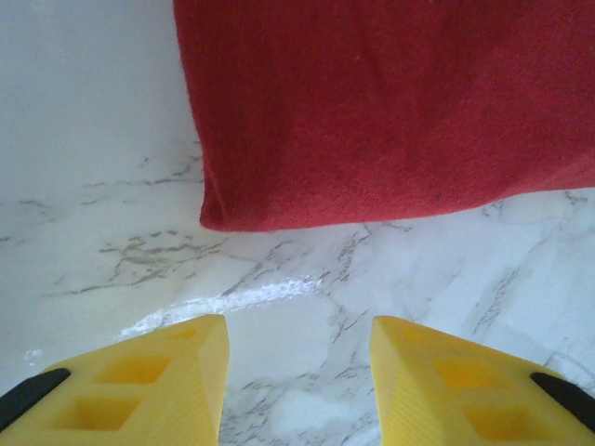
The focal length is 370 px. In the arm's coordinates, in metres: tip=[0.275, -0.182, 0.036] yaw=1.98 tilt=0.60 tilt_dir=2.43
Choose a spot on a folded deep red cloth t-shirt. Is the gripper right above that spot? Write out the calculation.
Folded deep red cloth t-shirt: at (390, 103)
Going straight down, the gripper lands at: (257, 294)
Gap right in the picture ≈ 0.035 m
Gap up in the picture ≈ 0.059 m
Picture right, in the arm's axes = (cos(yaw), sin(yaw)) = (cos(1.98), sin(1.98)) = (-0.398, 0.917)
Picture up, in the arm's axes = (-sin(yaw), cos(yaw)) = (-0.917, -0.398)
Move = gap right × picture right + gap up × picture up = 0.035 × (-0.398, 0.917) + 0.059 × (-0.917, -0.398) = (-0.068, 0.009) m
New position = tip + move = (0.275, -0.182) + (-0.068, 0.009) = (0.207, -0.173) m
Length of the move = √((-0.068)² + 0.009²) = 0.069 m
Lined up (within 0.02 m)? 0.069 ≥ 0.02, so no
